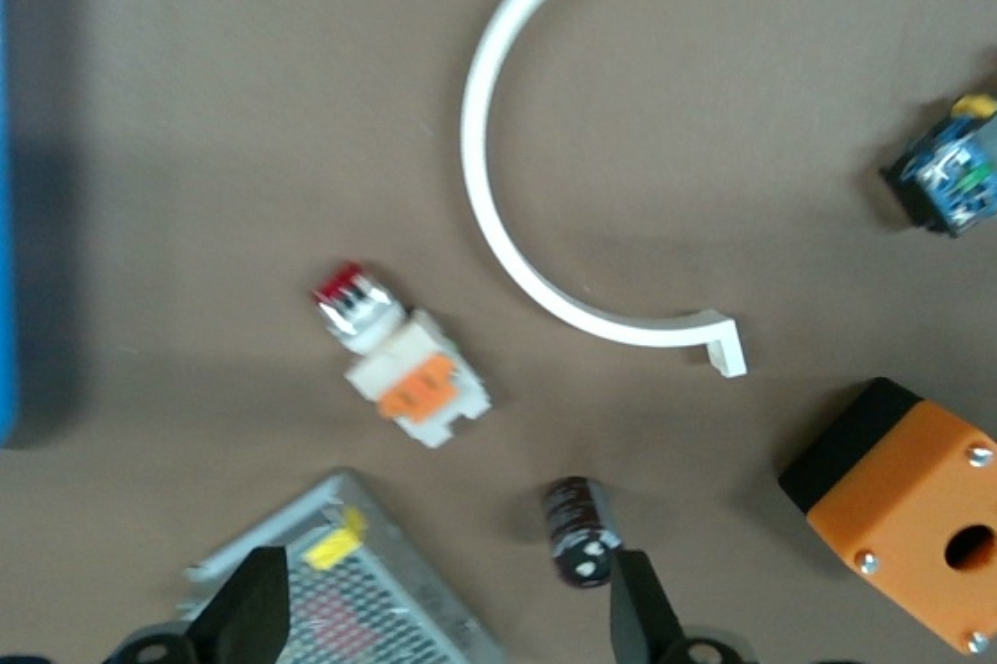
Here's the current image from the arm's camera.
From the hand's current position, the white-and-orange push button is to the left.
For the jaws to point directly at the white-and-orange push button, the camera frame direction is up.
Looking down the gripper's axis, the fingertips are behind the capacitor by 4.5 inches.
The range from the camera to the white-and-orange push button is 10.8 inches.
